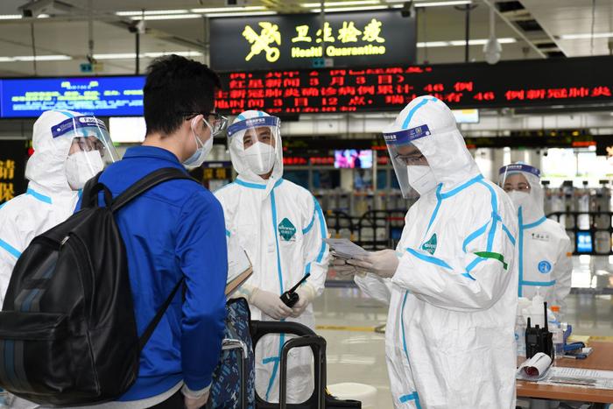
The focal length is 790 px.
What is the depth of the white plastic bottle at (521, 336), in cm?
367.2
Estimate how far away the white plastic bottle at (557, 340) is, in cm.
364.8
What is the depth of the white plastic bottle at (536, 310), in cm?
375.4
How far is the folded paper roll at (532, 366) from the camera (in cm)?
315.2
